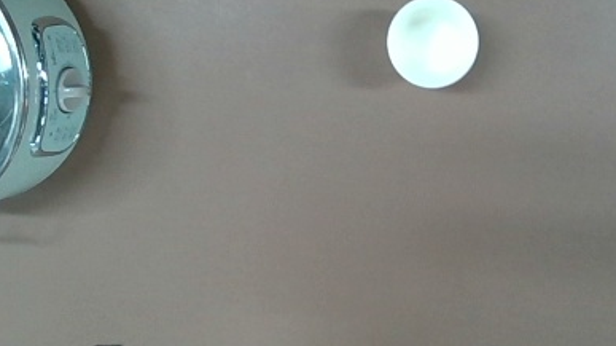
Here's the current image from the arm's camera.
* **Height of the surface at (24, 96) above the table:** 135 millimeters
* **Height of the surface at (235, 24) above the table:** 0 millimeters
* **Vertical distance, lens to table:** 617 millimeters
